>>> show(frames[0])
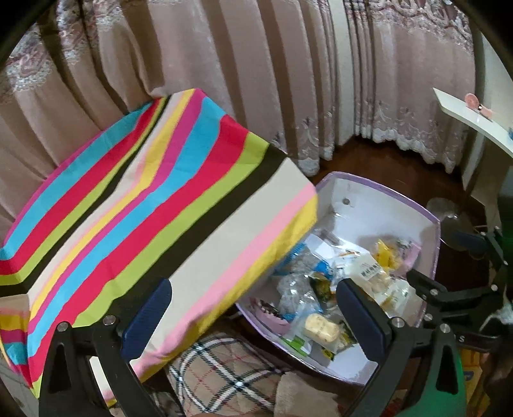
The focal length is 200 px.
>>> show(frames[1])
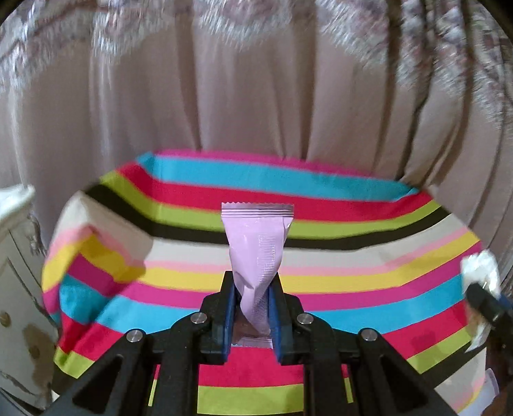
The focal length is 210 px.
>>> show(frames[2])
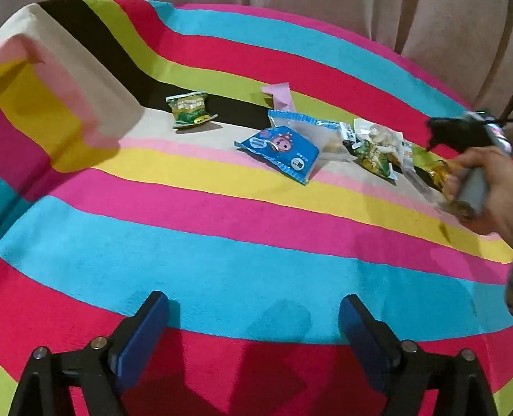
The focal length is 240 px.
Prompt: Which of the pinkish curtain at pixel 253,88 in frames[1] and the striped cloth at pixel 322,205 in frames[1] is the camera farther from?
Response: the striped cloth

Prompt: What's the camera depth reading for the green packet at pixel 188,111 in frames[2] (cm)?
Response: 26.5cm

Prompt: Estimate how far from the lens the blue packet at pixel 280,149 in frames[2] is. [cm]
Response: 23.4cm

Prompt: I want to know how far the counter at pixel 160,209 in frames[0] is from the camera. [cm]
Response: 33.8cm

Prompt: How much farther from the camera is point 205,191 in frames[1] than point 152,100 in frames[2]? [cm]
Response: 22.6cm

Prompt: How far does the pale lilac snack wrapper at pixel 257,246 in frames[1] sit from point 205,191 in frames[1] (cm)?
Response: 42.5cm

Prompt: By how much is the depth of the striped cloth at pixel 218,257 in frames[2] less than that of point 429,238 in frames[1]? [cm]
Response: 24.1cm

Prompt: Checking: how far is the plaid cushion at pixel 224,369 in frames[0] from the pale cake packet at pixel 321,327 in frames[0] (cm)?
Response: 14.6cm

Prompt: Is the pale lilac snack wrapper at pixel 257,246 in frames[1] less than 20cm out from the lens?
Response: yes

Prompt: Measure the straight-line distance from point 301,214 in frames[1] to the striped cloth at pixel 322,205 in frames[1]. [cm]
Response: 6.2cm

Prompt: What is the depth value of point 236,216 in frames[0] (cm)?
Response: 28.4cm

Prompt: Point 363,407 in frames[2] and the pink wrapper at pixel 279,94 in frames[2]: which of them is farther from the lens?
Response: the pink wrapper at pixel 279,94 in frames[2]

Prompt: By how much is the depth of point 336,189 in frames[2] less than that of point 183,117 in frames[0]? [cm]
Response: 14.2cm

